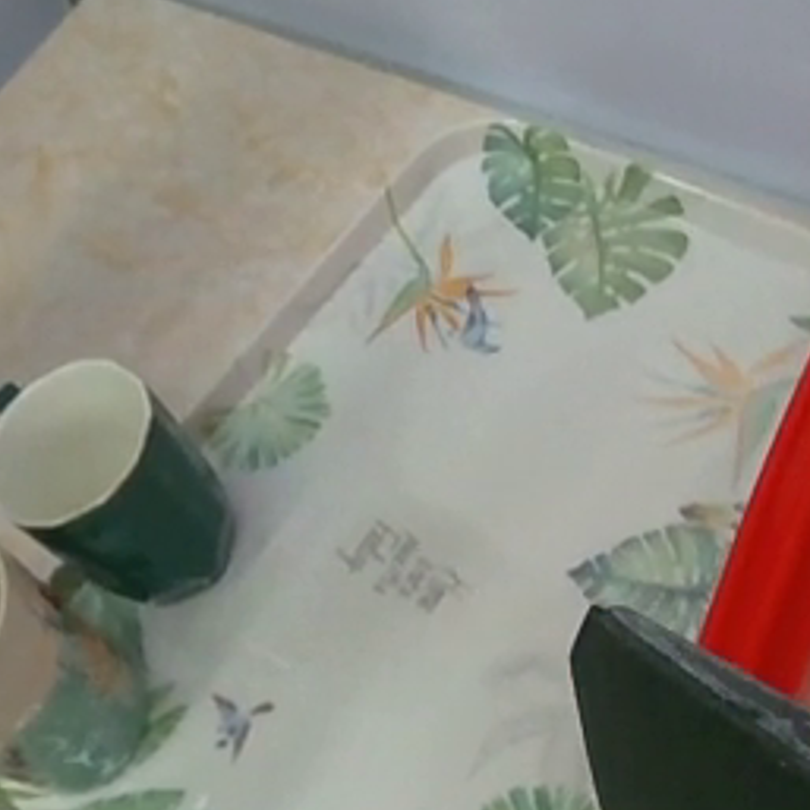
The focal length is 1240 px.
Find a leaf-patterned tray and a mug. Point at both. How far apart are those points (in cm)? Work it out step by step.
Leaf-patterned tray: pixel (502, 423), depth ≈ 58.8 cm
Mug: pixel (89, 468), depth ≈ 53.4 cm
Gap across the image ≈ 19.1 cm
Depth gap = 58.8 - 53.4 = 5.4 cm
Straight-line distance = √(gap across the image² + depth gap²) = √(19.1² + 5.4²) = 19.8 cm
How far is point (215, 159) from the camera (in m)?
0.76
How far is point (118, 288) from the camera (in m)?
0.74
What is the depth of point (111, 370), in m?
0.54
